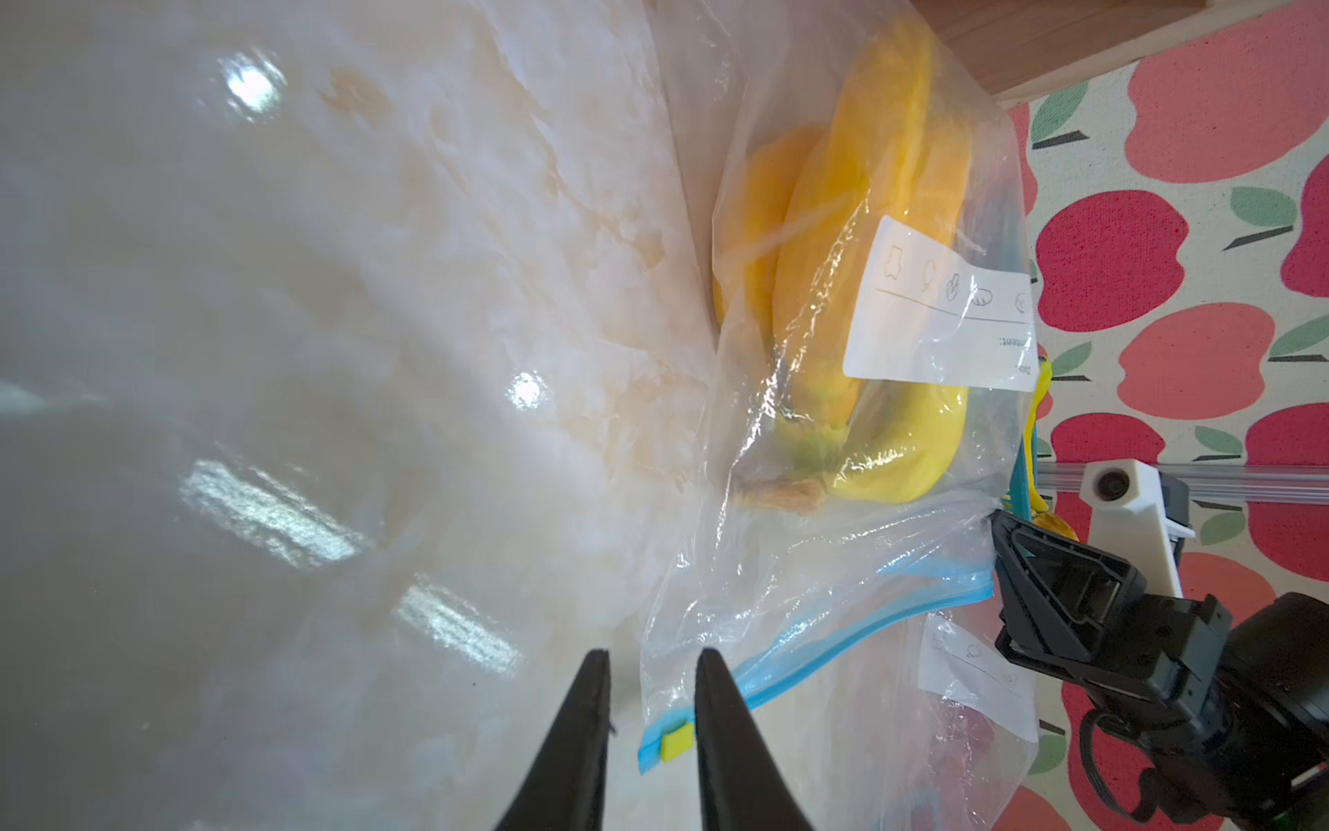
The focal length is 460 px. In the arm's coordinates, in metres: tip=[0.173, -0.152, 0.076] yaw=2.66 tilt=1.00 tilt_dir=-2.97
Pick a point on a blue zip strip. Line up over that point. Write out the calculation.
Blue zip strip: pixel (648, 757)
Spot straight below the gripper: (486, 602)
Offset right in the image: about 0.067 m
Offset up in the image: about -0.071 m
Image right, in the arm's axes = (cos(yaw), sin(yaw)) = (cos(2.66), sin(2.66)) = (-0.886, 0.463)
Image up, in the arm's axes = (-sin(yaw), cos(yaw)) = (-0.463, -0.886)
Move = offset right * image right + offset up * image up = 0.067 * (-0.886, 0.463) + (-0.071) * (-0.463, -0.886) = (-0.026, 0.094) m
New position = tip + move = (0.173, -0.152) + (-0.026, 0.094) = (0.147, -0.058) m
Length of the move = sqrt((-0.026)^2 + 0.094^2) = 0.098 m
Lined up to begin with (within 0.02 m)? 0.098 >= 0.02, so no
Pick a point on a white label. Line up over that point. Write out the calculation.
White label: pixel (943, 316)
Spot straight below the gripper: (486, 602)
Offset right in the image: about 0.135 m
Offset up in the image: about 0.090 m
Image right, in the arm's axes = (cos(yaw), sin(yaw)) = (cos(2.66), sin(2.66)) = (-0.886, 0.463)
Image up, in the arm's axes = (-sin(yaw), cos(yaw)) = (-0.463, -0.886)
Move = offset right * image right + offset up * image up = 0.135 * (-0.886, 0.463) + 0.090 * (-0.463, -0.886) = (-0.161, -0.017) m
New position = tip + move = (0.173, -0.152) + (-0.161, -0.017) = (0.012, -0.169) m
Length of the move = sqrt((-0.161)^2 + (-0.017)^2) = 0.162 m
Lined up to begin with (within 0.02 m)? 0.162 >= 0.02, so no
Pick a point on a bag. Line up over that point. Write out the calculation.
Bag: pixel (879, 361)
Spot straight below the gripper: (486, 602)
Offset right in the image: about 0.114 m
Offset up in the image: about 0.072 m
Image right, in the arm's axes = (cos(yaw), sin(yaw)) = (cos(2.66), sin(2.66)) = (-0.886, 0.463)
Image up, in the arm's axes = (-sin(yaw), cos(yaw)) = (-0.463, -0.886)
Move = offset right * image right + offset up * image up = 0.114 * (-0.886, 0.463) + 0.072 * (-0.463, -0.886) = (-0.134, -0.011) m
New position = tip + move = (0.173, -0.152) + (-0.134, -0.011) = (0.039, -0.163) m
Length of the move = sqrt((-0.134)^2 + (-0.011)^2) = 0.134 m
Lined up to begin with (within 0.02 m)? 0.134 >= 0.02, so no
